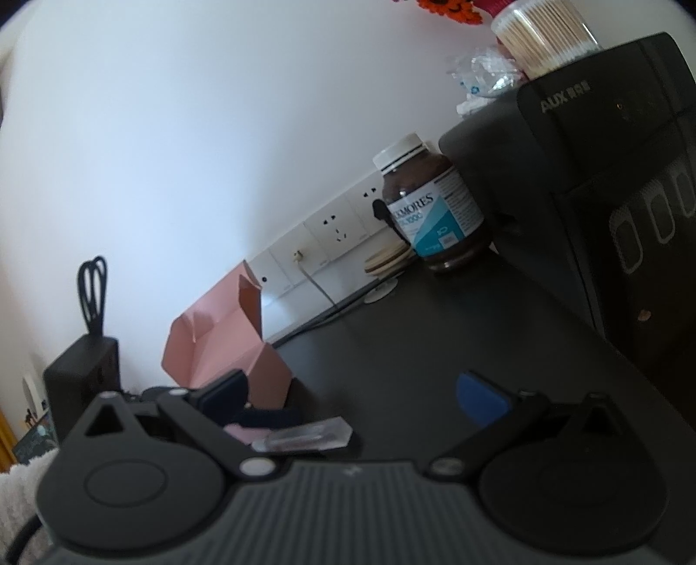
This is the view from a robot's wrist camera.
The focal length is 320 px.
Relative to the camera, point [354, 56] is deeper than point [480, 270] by 4.3 in.
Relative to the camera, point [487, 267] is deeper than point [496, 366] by 5.3 in.
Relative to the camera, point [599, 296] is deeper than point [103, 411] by 6.4 in.
